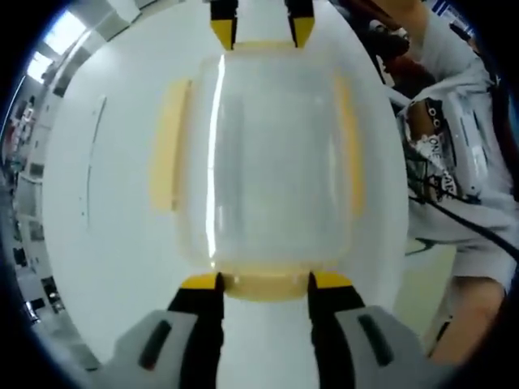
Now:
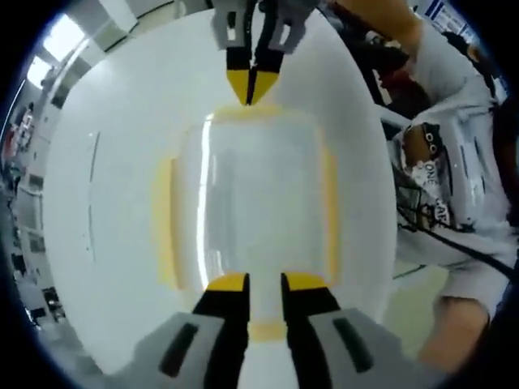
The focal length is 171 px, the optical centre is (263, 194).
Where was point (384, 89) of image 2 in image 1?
[387, 74]
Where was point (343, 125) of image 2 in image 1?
[348, 85]
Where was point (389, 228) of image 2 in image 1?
[399, 186]
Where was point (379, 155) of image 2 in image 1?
[384, 115]
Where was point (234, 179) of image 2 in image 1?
[241, 125]
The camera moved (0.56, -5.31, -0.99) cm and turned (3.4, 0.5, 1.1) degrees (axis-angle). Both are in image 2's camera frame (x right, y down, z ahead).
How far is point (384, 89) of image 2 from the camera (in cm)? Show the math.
In image 1: (387, 74)
Lens distortion: too large to triangulate
Depth ≈ 57.9 cm
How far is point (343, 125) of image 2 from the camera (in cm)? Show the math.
In image 1: (348, 85)
Lens distortion: too large to triangulate
Depth ≈ 21.4 cm
